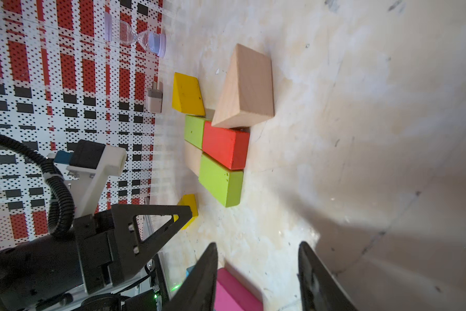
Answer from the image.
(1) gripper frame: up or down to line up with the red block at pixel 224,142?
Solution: Up
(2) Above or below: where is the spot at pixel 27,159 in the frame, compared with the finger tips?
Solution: Above
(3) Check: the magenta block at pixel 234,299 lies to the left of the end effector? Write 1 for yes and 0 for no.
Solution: 1
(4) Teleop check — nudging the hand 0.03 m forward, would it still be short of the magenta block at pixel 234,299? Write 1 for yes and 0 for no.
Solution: 0
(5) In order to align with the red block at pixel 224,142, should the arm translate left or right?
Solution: Left
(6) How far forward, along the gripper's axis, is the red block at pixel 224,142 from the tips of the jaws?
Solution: ~3.0 in
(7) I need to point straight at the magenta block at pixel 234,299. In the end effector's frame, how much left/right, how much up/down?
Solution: Left by 0.6 in, down by 2.6 in
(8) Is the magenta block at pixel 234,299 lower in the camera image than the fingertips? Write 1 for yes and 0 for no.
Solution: 1
